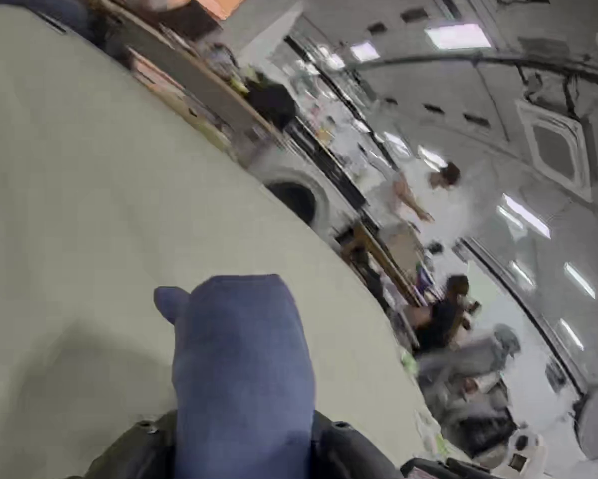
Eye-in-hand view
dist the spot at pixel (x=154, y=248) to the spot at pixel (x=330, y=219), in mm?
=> About 1343 mm
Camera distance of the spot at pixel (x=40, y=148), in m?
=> About 0.220 m
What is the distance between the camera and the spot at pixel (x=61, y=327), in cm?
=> About 14.2 cm
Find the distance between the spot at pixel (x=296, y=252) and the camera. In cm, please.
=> About 76.5 cm
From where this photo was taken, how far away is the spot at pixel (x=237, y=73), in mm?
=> About 1212 mm
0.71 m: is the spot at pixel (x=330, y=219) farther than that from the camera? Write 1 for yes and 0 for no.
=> 1
